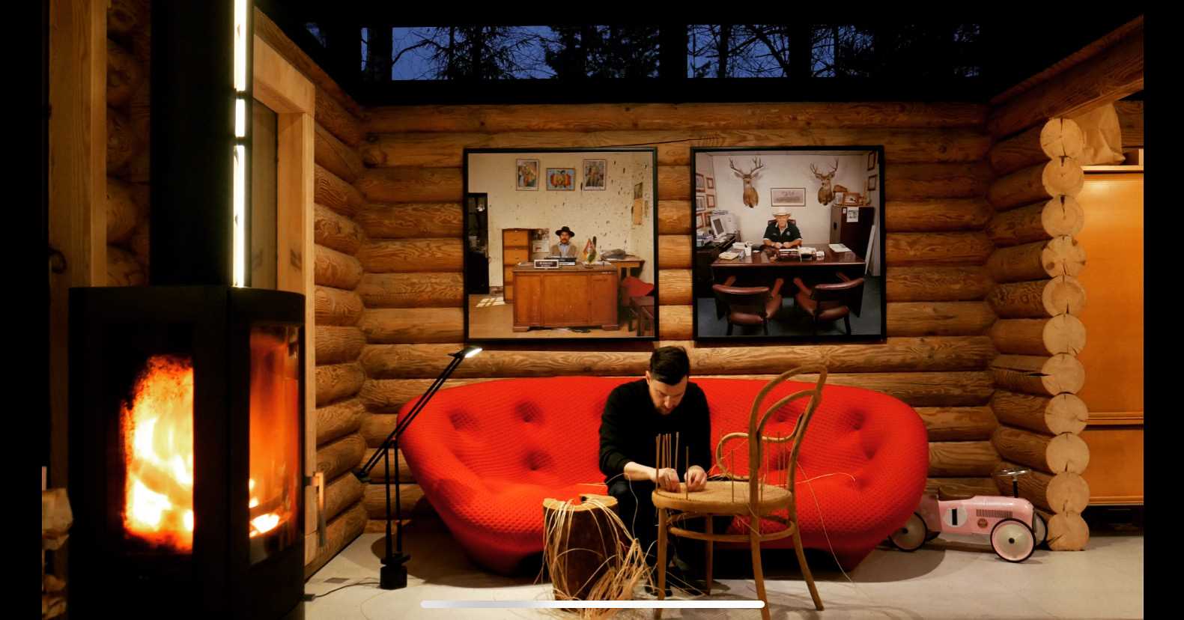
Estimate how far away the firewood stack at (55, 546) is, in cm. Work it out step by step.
Opposite edges: (57, 487), (56, 619)
Physical size ≈ 39.8 cm
Size in the image = √((57 − 56)² + (619 − 487)²) = 132 px
Focal length ≈ 780 px
Depth = focal length × physical size ÷ size in the image = 780 × 39.8 ÷ 132 = 235.2 cm
